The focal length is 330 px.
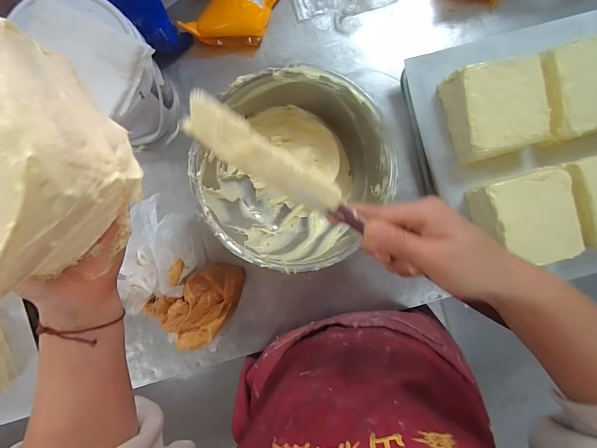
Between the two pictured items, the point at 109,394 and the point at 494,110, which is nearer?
the point at 109,394

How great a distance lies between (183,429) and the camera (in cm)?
134.8

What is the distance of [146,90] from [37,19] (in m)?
0.12

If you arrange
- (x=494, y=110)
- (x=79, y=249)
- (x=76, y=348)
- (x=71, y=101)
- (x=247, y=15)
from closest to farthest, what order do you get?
(x=71, y=101) → (x=79, y=249) → (x=76, y=348) → (x=494, y=110) → (x=247, y=15)

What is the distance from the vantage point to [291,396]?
1.091 feet

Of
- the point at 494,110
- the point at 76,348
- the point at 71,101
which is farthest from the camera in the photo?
the point at 494,110

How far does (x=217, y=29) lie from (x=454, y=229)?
48.2 centimetres

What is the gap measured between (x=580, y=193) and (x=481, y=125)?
6.96 inches

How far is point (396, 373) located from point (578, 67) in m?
0.48

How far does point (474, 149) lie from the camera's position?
0.45m

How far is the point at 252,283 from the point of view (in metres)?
0.55

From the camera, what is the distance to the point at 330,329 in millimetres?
446

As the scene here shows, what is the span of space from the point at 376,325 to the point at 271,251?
179mm

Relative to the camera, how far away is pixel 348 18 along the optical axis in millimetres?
541

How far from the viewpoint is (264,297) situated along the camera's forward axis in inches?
21.70

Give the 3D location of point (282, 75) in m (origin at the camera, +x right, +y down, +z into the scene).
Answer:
(-0.020, -0.197, 0.438)

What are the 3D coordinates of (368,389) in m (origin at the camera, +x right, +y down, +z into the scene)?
(0.070, 0.164, 0.330)

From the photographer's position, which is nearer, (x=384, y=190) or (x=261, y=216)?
(x=384, y=190)

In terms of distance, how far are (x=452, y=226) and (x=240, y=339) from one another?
1.412 ft

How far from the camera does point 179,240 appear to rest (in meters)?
0.51

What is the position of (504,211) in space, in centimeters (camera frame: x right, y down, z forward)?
(31.6, -1.9, 50.0)

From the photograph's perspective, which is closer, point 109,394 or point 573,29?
point 109,394

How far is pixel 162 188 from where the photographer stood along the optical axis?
0.54m
